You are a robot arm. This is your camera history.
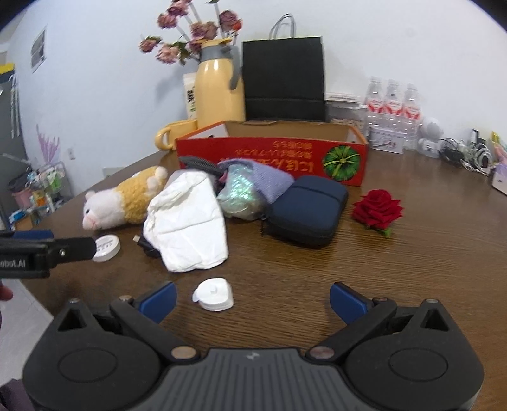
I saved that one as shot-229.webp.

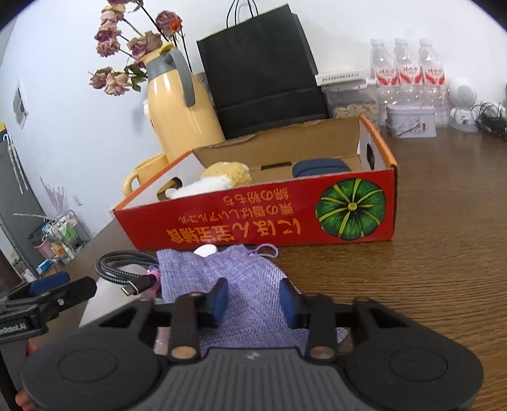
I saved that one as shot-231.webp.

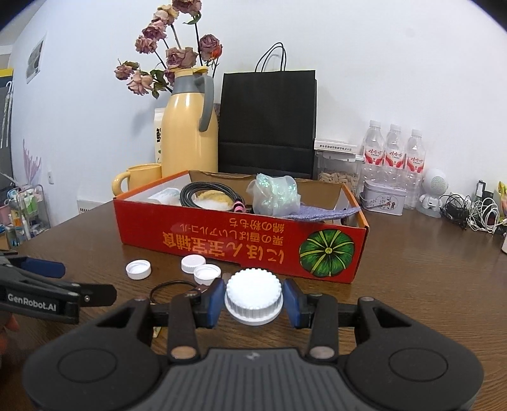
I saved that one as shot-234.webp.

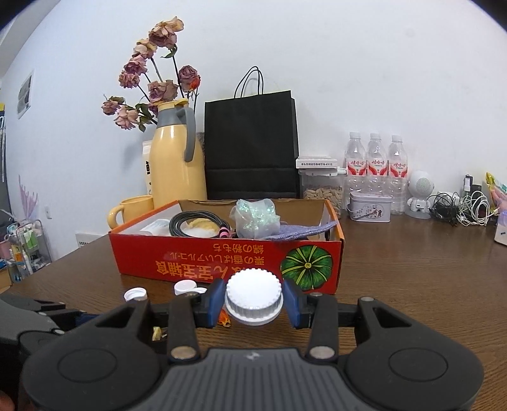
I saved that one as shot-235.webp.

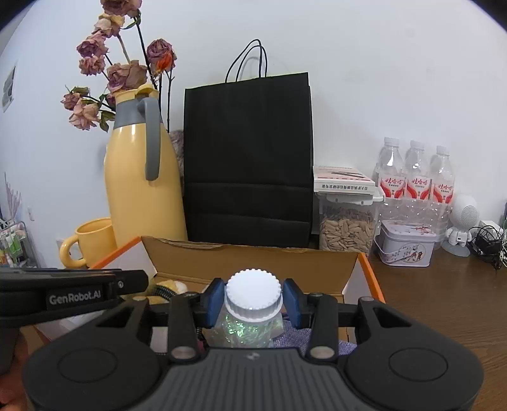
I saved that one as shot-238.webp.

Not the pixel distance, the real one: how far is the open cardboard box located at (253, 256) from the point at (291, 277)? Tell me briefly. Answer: It's about 0.058 metres.
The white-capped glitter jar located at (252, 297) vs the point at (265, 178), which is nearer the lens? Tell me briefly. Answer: The white-capped glitter jar located at (252, 297) is the nearer one.
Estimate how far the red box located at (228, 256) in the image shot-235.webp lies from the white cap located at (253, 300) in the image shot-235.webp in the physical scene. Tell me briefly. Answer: About 0.146 metres apart.
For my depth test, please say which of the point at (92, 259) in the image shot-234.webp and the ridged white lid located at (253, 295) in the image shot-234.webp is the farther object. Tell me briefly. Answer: It would be the point at (92, 259) in the image shot-234.webp.
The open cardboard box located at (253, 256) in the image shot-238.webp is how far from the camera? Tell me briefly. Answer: The open cardboard box located at (253, 256) in the image shot-238.webp sits about 0.308 metres away.
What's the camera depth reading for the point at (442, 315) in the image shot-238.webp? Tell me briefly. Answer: Looks like 0.229 metres.
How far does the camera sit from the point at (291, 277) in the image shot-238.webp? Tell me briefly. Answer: Roughly 0.307 metres.
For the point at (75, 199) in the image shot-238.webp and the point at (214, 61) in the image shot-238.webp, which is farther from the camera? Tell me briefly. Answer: The point at (75, 199) in the image shot-238.webp is further away.
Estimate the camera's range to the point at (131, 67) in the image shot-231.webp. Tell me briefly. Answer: 0.483 metres, roughly.
